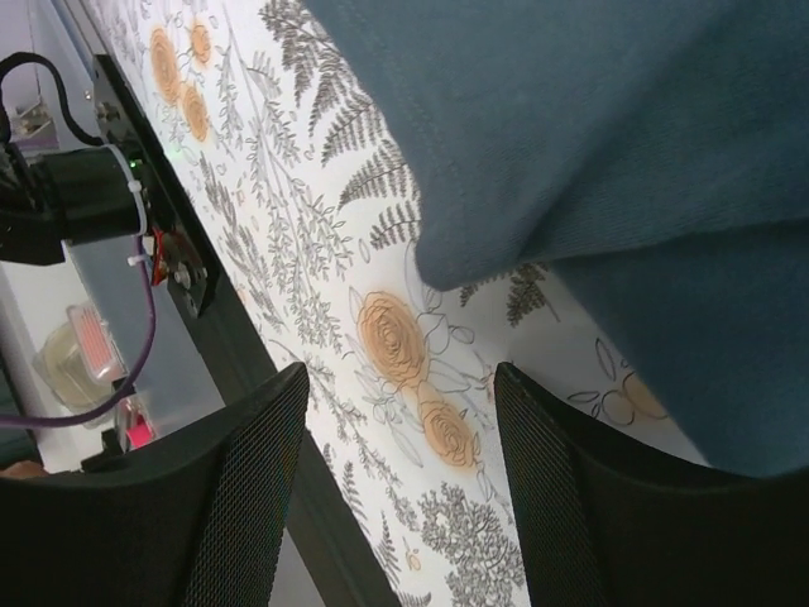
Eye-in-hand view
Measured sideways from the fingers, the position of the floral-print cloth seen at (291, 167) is 47 millimetres to the left.
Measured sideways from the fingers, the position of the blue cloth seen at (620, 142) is 37 millimetres to the right.
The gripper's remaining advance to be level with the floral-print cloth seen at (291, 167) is 98 millimetres.
